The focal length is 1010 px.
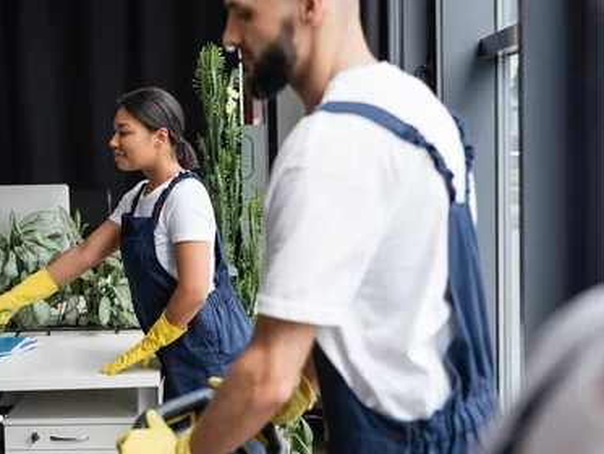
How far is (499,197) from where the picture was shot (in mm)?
3128

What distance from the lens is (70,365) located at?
2.99 meters

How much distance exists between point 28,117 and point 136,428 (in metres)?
4.79

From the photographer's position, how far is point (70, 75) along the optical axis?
605 cm

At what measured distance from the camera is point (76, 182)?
6.11 m

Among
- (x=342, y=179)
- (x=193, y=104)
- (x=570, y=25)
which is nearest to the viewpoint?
(x=342, y=179)

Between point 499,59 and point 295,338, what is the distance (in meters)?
2.02

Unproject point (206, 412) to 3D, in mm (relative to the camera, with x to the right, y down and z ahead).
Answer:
(-135, 261, 1415)

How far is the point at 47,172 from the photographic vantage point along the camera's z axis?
6072 millimetres

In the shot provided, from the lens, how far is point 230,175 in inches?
167

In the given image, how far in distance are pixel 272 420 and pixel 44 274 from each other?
167 cm

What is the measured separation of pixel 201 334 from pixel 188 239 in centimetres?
30

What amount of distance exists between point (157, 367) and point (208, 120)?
4.81 feet

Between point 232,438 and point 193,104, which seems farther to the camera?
point 193,104

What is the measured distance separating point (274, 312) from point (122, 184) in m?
4.96

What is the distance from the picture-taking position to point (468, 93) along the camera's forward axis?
10.4 ft

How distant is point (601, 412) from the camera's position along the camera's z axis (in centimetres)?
46

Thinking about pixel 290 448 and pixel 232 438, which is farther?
pixel 290 448

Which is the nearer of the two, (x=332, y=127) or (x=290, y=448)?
(x=332, y=127)

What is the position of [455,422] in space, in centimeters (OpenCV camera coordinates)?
(22, 27, 144)

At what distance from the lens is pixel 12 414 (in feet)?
9.68

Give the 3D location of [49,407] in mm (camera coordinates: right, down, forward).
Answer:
(-763, 546, 3006)

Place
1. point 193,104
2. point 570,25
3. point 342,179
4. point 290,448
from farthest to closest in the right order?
point 193,104, point 290,448, point 570,25, point 342,179
